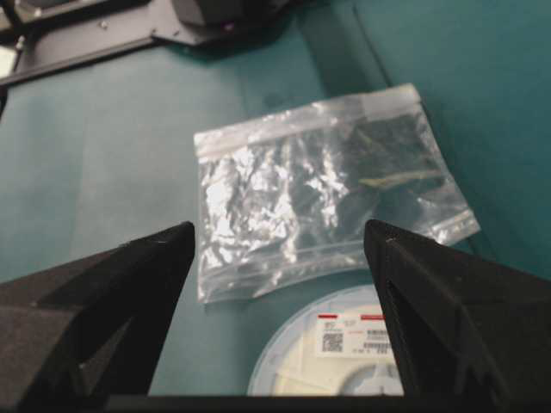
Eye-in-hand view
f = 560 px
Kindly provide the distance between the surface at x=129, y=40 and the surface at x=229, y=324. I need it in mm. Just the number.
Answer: 448
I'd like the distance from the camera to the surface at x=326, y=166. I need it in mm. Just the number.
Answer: 491
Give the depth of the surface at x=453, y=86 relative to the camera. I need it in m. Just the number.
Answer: 0.530
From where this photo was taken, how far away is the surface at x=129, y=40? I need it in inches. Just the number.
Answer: 27.9
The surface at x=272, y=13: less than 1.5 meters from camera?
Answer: Yes
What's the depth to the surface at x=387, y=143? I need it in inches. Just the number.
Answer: 19.3
